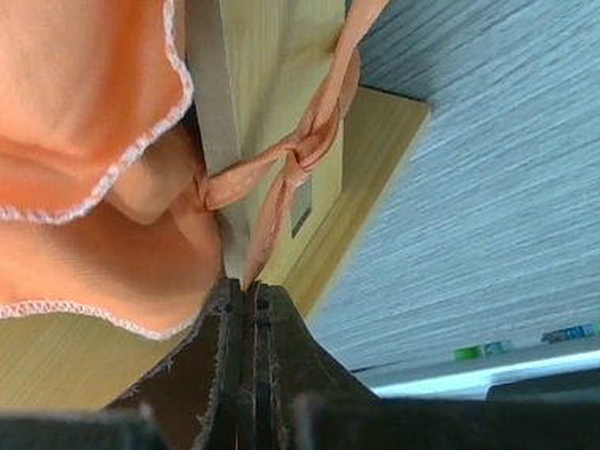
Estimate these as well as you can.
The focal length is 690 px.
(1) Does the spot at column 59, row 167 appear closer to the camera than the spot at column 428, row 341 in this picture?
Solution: Yep
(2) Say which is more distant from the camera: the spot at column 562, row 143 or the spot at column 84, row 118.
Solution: The spot at column 562, row 143
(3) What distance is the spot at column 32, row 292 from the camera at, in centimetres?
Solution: Around 13.9 centimeters
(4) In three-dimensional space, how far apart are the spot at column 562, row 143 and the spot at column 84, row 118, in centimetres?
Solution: Around 17.3 centimeters
